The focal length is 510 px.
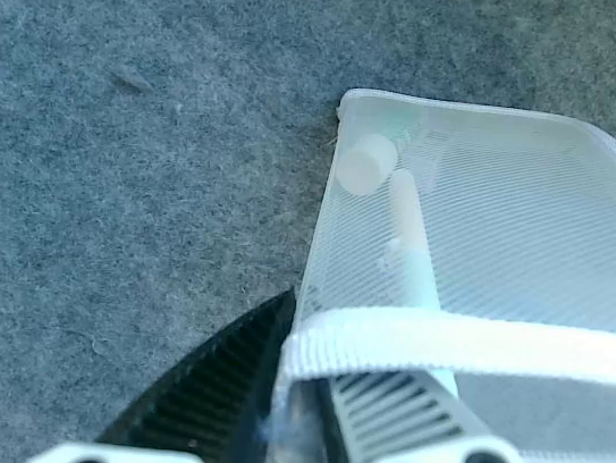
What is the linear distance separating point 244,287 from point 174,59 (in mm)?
125

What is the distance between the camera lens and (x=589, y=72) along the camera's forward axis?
29.6 centimetres

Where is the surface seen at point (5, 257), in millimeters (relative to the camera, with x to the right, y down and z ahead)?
(-152, 13, 260)

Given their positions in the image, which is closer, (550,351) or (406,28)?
(550,351)

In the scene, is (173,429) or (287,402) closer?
(173,429)

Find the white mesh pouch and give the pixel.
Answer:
(519, 243)

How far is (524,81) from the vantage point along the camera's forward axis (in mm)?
291

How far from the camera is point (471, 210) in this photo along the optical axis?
10.85 inches

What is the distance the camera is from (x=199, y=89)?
268 mm

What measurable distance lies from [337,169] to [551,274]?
5.07 inches

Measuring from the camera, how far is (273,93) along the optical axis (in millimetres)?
274

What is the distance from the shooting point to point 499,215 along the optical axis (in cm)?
27.7

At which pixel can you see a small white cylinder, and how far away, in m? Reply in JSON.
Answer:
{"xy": [364, 165], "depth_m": 0.279}

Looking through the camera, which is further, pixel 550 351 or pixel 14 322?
pixel 14 322

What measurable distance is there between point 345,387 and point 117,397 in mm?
207

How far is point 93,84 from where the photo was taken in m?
0.262

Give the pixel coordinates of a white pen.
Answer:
(408, 243)

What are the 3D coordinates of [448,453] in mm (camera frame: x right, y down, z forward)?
(21, 33, 76)

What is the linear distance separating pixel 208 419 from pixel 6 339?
22.0 cm

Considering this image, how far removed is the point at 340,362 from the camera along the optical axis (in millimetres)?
103
